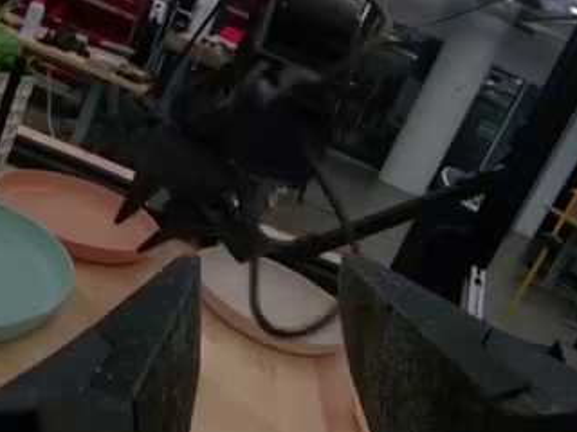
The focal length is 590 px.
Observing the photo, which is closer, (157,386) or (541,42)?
(157,386)

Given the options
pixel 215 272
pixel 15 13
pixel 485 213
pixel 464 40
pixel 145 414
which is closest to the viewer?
pixel 145 414

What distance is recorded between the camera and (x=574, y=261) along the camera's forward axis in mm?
5589

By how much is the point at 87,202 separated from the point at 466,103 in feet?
15.826

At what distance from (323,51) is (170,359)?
16.49 inches

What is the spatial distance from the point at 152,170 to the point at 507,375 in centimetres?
44.2

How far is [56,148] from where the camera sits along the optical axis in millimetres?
816

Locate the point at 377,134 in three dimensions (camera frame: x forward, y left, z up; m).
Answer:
(5.168, -0.757, 0.719)

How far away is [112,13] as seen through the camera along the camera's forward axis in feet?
11.243

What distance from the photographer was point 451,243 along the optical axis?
0.851m

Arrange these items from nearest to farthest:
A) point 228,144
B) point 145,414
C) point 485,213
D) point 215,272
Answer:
point 145,414, point 228,144, point 215,272, point 485,213

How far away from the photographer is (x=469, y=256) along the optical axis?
818mm

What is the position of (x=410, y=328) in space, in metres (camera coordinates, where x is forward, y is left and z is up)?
(0.078, -0.015, -0.014)

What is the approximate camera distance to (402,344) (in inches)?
3.15

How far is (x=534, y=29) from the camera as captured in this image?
16.495ft

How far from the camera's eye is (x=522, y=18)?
16.425ft

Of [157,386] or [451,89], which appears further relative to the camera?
[451,89]

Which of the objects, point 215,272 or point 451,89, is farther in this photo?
point 451,89

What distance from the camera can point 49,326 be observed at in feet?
1.196

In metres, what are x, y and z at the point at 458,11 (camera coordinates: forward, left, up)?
(5.023, -1.425, 1.736)

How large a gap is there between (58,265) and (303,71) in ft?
0.770

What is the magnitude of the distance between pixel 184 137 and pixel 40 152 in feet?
1.361

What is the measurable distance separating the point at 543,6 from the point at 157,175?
210.57 inches
